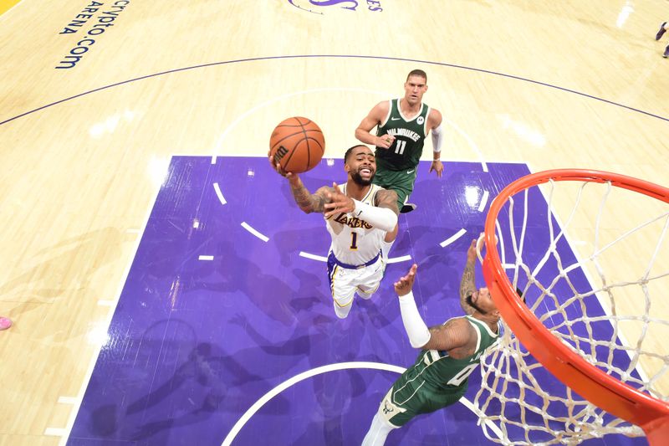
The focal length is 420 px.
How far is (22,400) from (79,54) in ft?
23.7

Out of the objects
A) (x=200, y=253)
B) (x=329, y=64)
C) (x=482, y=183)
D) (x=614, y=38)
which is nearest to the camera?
(x=200, y=253)

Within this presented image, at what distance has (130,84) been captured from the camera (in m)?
7.76

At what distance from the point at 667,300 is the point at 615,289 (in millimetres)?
565

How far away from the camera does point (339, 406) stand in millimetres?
3850

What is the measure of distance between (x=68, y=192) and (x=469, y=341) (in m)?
5.56

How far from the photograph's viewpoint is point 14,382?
13.0 ft

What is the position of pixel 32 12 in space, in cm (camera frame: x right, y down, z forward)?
(-715, -496, 998)

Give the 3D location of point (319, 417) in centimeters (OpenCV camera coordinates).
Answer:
(-13, 174, 378)

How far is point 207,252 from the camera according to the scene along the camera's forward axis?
16.6ft

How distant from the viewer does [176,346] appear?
422cm

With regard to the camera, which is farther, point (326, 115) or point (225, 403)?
point (326, 115)

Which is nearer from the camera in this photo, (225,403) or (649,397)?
(649,397)

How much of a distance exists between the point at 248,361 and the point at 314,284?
1114 millimetres

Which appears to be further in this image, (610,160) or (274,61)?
(274,61)

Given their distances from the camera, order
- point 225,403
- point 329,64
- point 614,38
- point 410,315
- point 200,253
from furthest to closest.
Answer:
point 614,38
point 329,64
point 200,253
point 225,403
point 410,315

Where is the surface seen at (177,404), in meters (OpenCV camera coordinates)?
(-1.42, 1.65, 3.83)

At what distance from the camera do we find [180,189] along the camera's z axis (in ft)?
19.1

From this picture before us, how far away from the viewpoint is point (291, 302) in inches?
182

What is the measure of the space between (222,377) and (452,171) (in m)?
4.24

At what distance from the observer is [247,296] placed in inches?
183

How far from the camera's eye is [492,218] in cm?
270

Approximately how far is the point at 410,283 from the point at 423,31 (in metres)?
8.85
